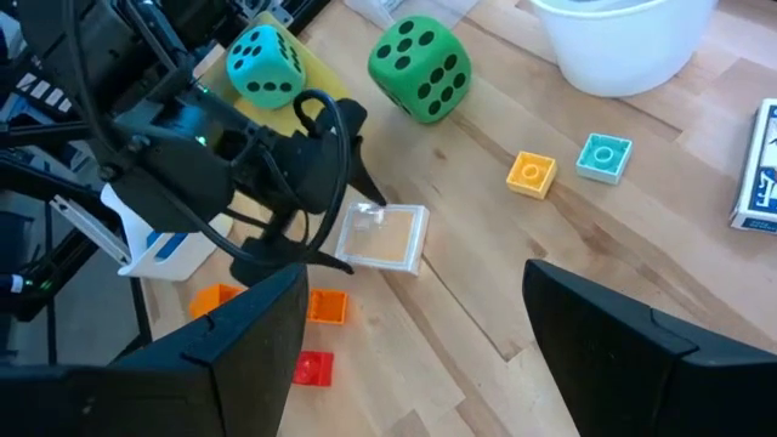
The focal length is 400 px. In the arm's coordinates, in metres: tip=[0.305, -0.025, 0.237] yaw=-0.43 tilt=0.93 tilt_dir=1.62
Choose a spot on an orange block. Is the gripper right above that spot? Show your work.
Orange block: at (328, 305)
Where the gripper would land: (567, 356)
Error right in the image ≈ -0.209 m
Error up in the image ≈ 0.055 m
Image right, in the arm's axes = (cos(yaw), sin(yaw)) = (cos(-0.43), sin(-0.43)) = (0.909, -0.417)
Image up, in the arm's axes = (-sin(yaw), cos(yaw)) = (0.417, 0.909)
Move = error right · image right + error up · image up = -0.209 · (0.909, -0.417) + 0.055 · (0.417, 0.909) = (-0.167, 0.137) m
Goal = tip + move = (0.305, -0.025) + (-0.167, 0.137) = (0.138, 0.112) m
Distance to move = √((-0.167)² + 0.137²) = 0.216 m
Lined up (within 0.02 m)? 0.216 ≥ 0.02, so no
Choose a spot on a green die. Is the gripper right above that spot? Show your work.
Green die: at (419, 67)
Where the gripper would land: (567, 356)
Error right in the image ≈ -0.074 m
Error up in the image ≈ 0.255 m
Image right, in the arm's axes = (cos(yaw), sin(yaw)) = (cos(-0.43), sin(-0.43)) = (0.909, -0.417)
Image up, in the arm's axes = (-sin(yaw), cos(yaw)) = (0.417, 0.909)
Move = error right · image right + error up · image up = -0.074 · (0.909, -0.417) + 0.255 · (0.417, 0.909) = (0.039, 0.263) m
Goal = tip + move = (0.305, -0.025) + (0.039, 0.263) = (0.344, 0.238) m
Distance to move = √(0.039² + 0.263²) = 0.266 m
Lined up (within 0.02 m)? 0.266 ≥ 0.02, so no
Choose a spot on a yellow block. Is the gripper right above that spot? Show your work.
Yellow block: at (532, 171)
Where the gripper would land: (567, 356)
Error right in the image ≈ 0.000 m
Error up in the image ≈ 0.152 m
Image right, in the arm's axes = (cos(yaw), sin(yaw)) = (cos(-0.43), sin(-0.43)) = (0.909, -0.417)
Image up, in the arm's axes = (-sin(yaw), cos(yaw)) = (0.417, 0.909)
Move = error right · image right + error up · image up = 0.000 · (0.909, -0.417) + 0.152 · (0.417, 0.909) = (0.063, 0.138) m
Goal = tip + move = (0.305, -0.025) + (0.063, 0.138) = (0.368, 0.113) m
Distance to move = √(0.063² + 0.138²) = 0.152 m
Lined up (within 0.02 m)? 0.152 ≥ 0.02, so no
